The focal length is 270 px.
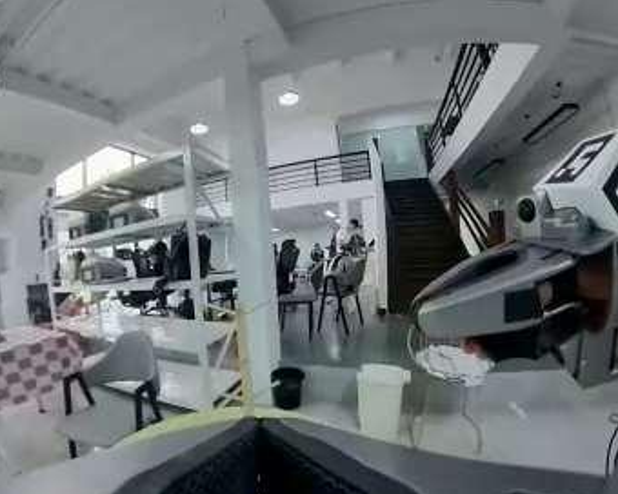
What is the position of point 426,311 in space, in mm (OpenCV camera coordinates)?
(81, 42, 181)

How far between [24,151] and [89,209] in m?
1.675

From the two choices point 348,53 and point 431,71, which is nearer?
point 348,53

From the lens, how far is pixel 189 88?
207.1cm

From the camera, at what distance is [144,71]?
77.94 inches

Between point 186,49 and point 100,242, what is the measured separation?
5.941 feet

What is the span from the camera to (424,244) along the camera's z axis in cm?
476.6

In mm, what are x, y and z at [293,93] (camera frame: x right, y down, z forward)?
(-284, -3918, 6660)

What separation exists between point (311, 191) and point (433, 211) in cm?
337.8

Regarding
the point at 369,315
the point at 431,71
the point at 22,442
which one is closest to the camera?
the point at 22,442

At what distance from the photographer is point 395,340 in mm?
2498

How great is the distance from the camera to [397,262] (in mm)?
3540

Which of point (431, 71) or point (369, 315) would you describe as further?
point (431, 71)

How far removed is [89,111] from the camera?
80.42 inches

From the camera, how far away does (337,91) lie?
6972 mm

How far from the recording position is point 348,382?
189.2 centimetres

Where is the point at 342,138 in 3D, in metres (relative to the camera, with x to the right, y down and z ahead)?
(1.140, -3.501, 8.850)

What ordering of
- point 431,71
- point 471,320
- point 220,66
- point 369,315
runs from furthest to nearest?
point 431,71 > point 369,315 > point 220,66 > point 471,320

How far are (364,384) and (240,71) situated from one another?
238.0 centimetres

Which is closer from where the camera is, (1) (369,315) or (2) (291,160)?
(1) (369,315)

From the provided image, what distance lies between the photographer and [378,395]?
1.491 m

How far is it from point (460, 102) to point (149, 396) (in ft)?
18.570

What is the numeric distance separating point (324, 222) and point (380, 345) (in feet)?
22.245
